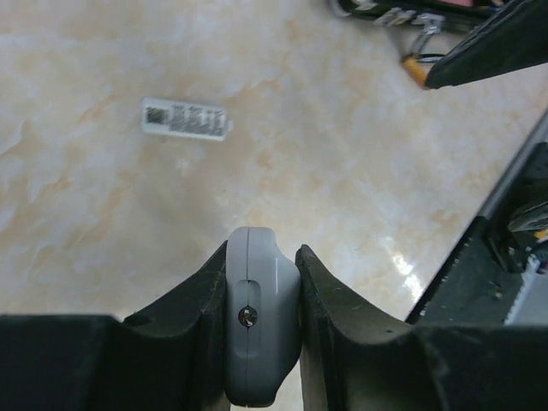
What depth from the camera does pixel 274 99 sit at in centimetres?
29.1

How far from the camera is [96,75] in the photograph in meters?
0.224

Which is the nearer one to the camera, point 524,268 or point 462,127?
point 462,127

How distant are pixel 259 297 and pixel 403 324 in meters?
0.037

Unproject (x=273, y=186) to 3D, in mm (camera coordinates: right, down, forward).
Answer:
(-1, -15, 287)

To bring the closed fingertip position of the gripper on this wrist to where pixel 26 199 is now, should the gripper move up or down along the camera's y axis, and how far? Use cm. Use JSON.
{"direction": "up", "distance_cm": 2.2}

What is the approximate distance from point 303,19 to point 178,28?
0.370ft

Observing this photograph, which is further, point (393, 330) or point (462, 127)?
point (462, 127)

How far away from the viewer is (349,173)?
1.081 feet

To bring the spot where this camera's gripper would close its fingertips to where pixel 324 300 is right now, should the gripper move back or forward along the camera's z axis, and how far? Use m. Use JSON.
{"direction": "back", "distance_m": 0.060}

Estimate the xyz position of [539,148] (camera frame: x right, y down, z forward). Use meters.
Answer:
(0.356, -0.076, 0.498)

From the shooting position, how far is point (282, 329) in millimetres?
96

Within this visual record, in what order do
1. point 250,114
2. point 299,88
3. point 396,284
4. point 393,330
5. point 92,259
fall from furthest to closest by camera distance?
point 396,284 > point 299,88 > point 250,114 > point 92,259 > point 393,330

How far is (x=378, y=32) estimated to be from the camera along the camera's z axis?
35.8cm

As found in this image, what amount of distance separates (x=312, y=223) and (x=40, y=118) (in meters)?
0.203

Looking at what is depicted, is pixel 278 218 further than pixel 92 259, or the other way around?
pixel 278 218

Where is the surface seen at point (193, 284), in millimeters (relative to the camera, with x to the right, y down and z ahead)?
(-21, 21, 98)

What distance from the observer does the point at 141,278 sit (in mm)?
232

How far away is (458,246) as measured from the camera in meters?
0.413

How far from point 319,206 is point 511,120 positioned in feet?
1.109

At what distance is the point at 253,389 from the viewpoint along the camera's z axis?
9.2cm

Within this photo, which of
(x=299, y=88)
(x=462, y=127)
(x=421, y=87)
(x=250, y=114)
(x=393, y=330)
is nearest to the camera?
(x=393, y=330)

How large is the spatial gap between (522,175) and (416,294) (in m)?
0.241

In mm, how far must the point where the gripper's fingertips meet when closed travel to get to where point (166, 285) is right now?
118

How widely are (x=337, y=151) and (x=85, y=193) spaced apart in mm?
203

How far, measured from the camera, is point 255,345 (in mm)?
94

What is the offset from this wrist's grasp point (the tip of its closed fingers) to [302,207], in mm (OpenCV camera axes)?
(26, -18, 151)
